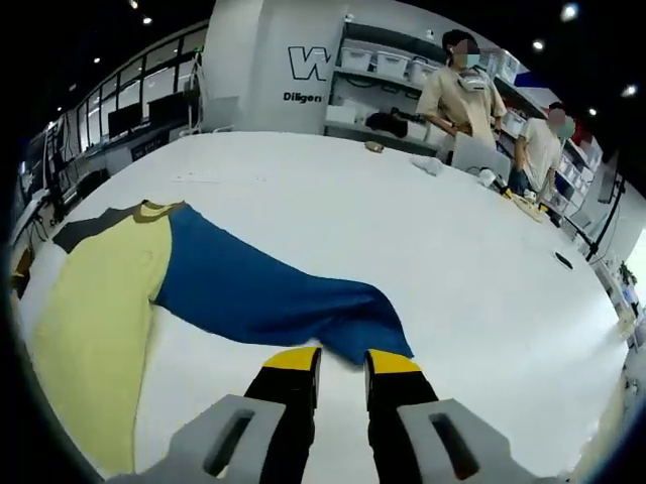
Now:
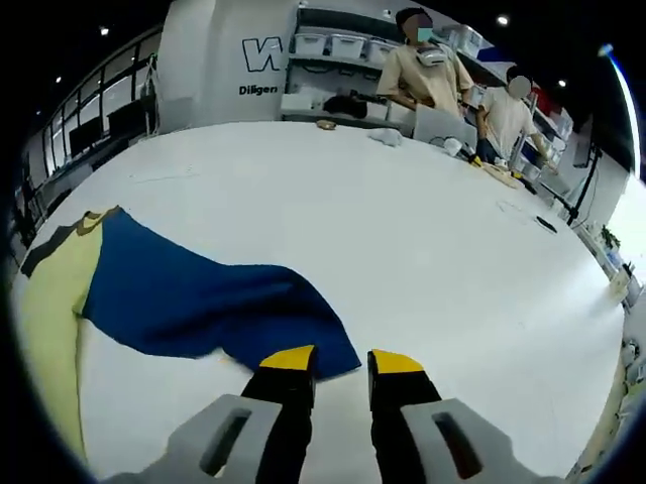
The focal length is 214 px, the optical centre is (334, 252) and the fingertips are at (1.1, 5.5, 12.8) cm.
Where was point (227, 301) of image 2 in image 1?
[319, 306]
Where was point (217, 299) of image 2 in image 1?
[310, 303]
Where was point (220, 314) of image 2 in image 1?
[312, 315]
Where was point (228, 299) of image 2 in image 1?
[320, 304]
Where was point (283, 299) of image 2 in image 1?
[365, 310]
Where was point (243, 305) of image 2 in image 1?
[333, 309]
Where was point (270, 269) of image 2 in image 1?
[352, 283]
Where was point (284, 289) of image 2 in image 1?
[367, 301]
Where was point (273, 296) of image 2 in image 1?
[358, 306]
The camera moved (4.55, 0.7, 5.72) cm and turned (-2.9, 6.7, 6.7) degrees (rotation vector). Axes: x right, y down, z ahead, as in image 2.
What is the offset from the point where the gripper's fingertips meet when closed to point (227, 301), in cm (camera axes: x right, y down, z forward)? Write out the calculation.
In image 1: (319, 306)
Lens distortion: too large to triangulate
Estimated depth ≈ 13.8 cm
Right of the camera ≈ -7.7 cm
Down from the camera ≈ 3.6 cm
Offset = (right, down, depth) − fingertips = (-7.7, 3.6, 13.8) − (1.1, 5.5, 12.8) = (-8.8, -1.9, 1.0) cm
If I closed now, would that point be between the fingertips? no
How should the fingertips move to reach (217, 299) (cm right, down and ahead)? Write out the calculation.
In image 1: (310, 303)
Lens distortion: too large to triangulate
Estimated depth ≈ 13.9 cm
Right of the camera ≈ -8.7 cm
Down from the camera ≈ 3.6 cm
Offset = (right, down, depth) − fingertips = (-8.7, 3.6, 13.9) − (1.1, 5.5, 12.8) = (-9.8, -1.9, 1.1) cm
If I closed now, would that point be between the fingertips? no
